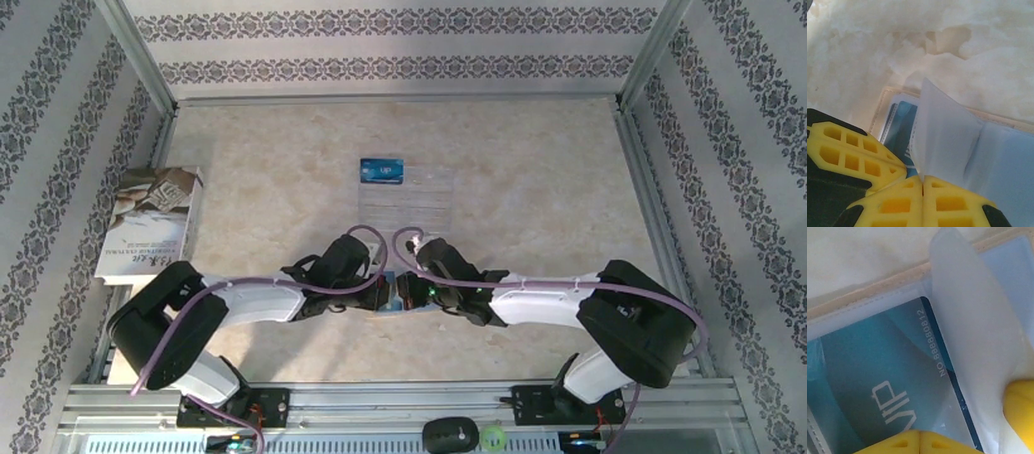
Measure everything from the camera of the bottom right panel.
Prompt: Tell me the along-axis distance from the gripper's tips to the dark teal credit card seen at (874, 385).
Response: Roughly 1.0 cm.

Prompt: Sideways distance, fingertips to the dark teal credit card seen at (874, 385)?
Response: Looks like 1.6 cm to the left.

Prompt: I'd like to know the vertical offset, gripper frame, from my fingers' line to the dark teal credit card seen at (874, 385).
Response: I'd say 1.8 cm up.

